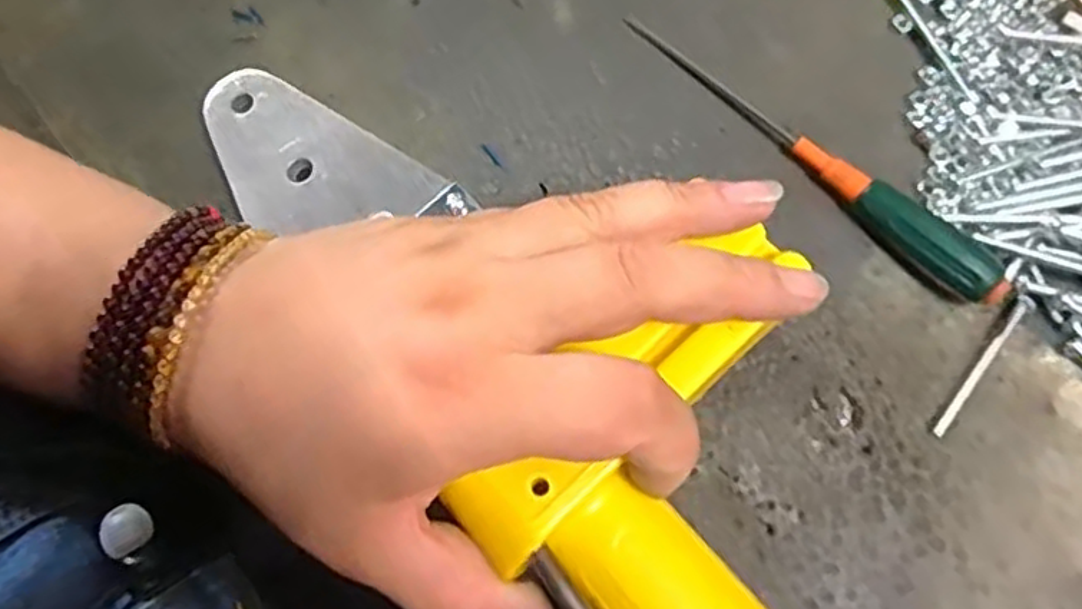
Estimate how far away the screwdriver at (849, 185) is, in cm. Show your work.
Edge pixels: (628, 25), (1005, 279)
Actual span across the line of sight ~ 15.3 cm
Span in the image = sqrt((1005 - 628)**2 + (279 - 25)**2) = 455 px
Focal length ~ 820 px
Depth = focal length * actual span / span in the image = 820 * 15.3 / 455 = 27.6 cm
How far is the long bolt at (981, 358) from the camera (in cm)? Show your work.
Edge pixels: (1026, 295), (932, 436)
Actual span across the line of sight ~ 5.2 cm
Span in the image = sqrt((1026 - 932)**2 + (436 - 295)**2) = 169 px
Depth = focal length * actual span / span in the image = 820 * 5.2 / 169 = 25.2 cm
